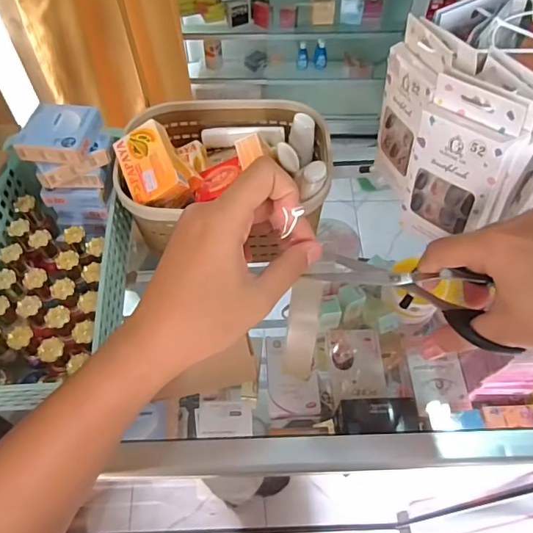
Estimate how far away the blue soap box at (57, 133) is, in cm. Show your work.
Endpoints: (17, 133), (100, 136)
Real size ≈ 8.1 cm
Size in the image = √((100 − 17)² + (136 − 133)²) = 83 px
Focal length ≈ 460 px
Distance = focal length × real size ÷ size in the image = 460 × 8.1 ÷ 83 = 44.9 cm
